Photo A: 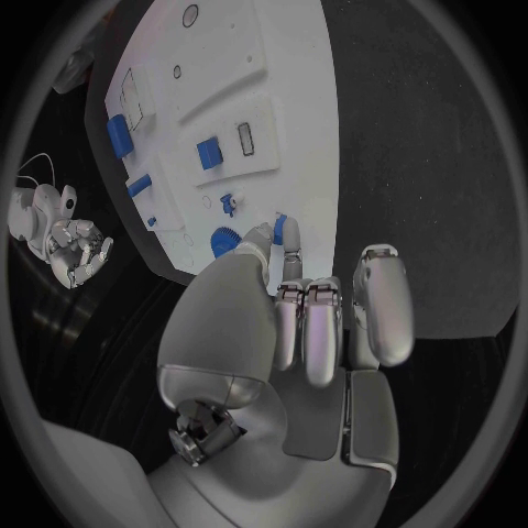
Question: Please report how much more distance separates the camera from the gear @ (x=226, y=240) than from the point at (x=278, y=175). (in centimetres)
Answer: 6.3

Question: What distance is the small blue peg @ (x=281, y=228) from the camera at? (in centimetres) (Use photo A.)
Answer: 14.9

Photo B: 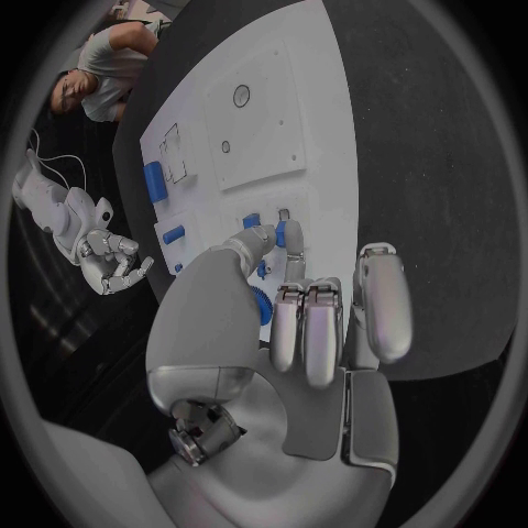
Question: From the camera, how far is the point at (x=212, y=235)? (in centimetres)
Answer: 22.1

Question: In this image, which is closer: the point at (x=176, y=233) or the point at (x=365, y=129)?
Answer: point at (x=365, y=129)

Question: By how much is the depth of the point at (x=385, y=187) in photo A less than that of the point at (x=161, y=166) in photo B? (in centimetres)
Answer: 11.4

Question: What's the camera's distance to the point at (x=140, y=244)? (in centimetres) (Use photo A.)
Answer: 38.5

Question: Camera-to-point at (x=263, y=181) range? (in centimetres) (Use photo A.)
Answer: 13.8

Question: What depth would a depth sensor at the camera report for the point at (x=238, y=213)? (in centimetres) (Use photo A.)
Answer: 17.3

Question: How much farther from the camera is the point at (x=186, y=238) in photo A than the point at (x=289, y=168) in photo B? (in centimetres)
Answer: 11.4

